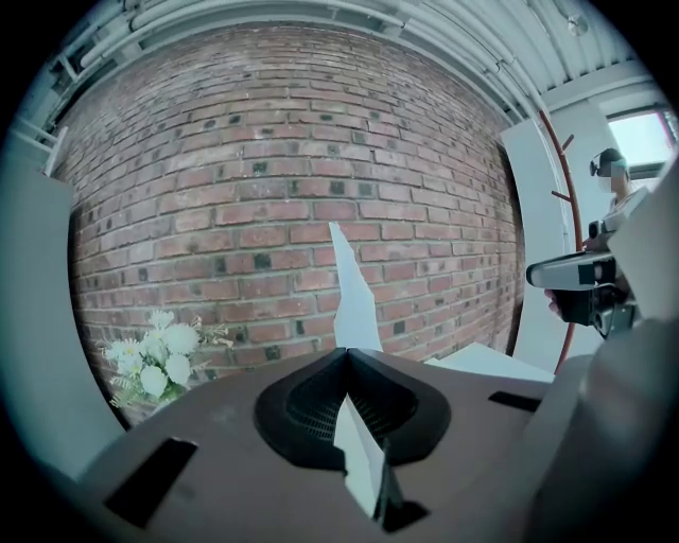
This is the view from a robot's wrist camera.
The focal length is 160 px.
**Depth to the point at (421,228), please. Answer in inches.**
18.5 in

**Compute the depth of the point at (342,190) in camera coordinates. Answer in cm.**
39.6 cm

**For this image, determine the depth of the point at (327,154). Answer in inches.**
14.9 in

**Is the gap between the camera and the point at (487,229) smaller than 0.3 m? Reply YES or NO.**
NO

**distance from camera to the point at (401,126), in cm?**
43.6 cm

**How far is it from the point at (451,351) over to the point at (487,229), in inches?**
22.6 in

